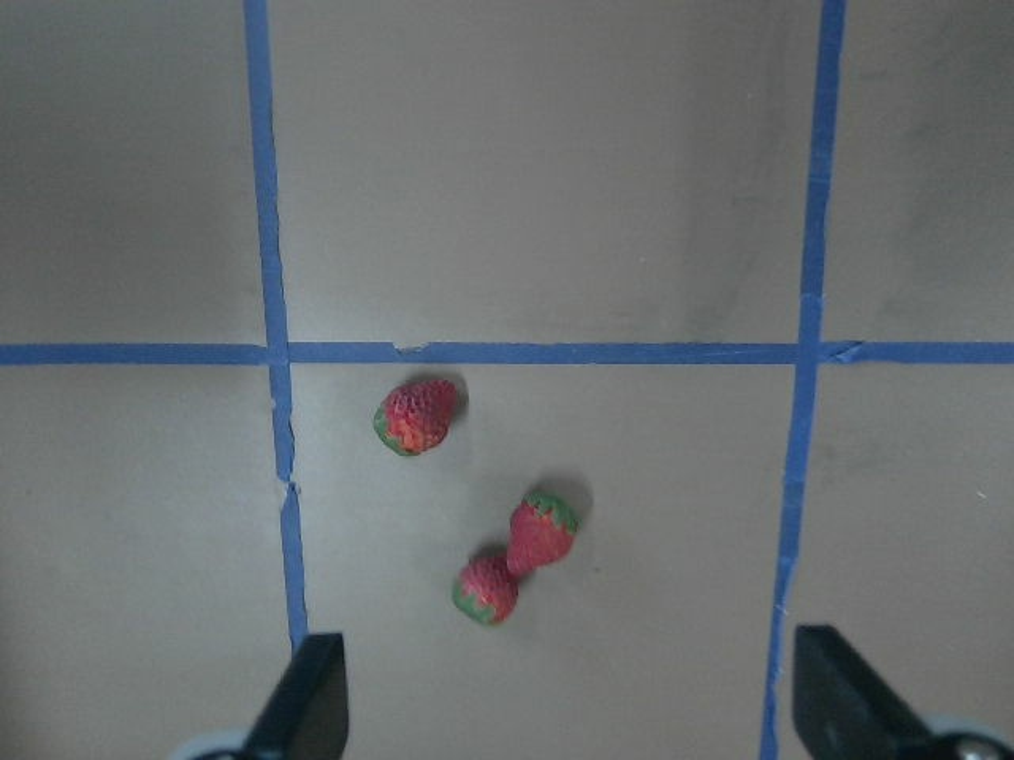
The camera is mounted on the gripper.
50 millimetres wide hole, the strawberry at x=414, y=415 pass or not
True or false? True.
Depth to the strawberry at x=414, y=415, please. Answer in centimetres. About 31.8 centimetres.
